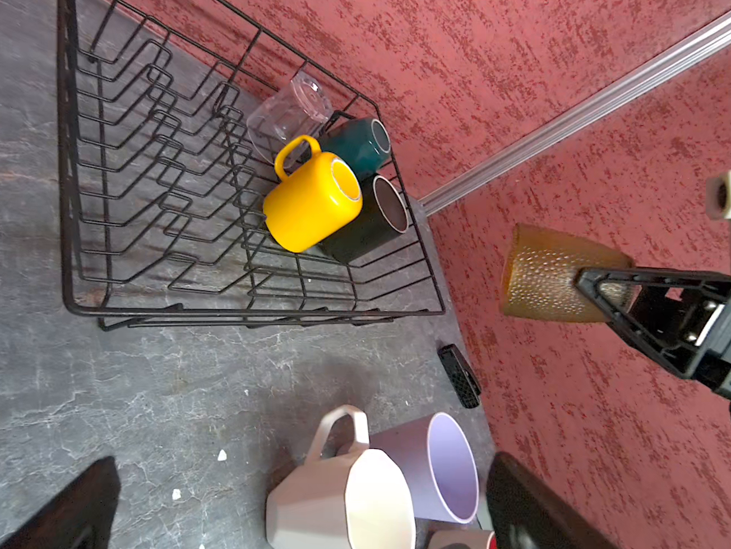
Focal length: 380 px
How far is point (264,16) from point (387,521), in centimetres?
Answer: approximately 56.9 cm
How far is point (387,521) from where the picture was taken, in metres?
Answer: approximately 0.337 m
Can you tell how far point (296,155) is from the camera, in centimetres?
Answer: approximately 48.5 cm
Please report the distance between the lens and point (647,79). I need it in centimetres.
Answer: approximately 78.6 cm
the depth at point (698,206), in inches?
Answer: approximately 28.8 in
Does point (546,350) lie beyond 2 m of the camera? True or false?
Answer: false
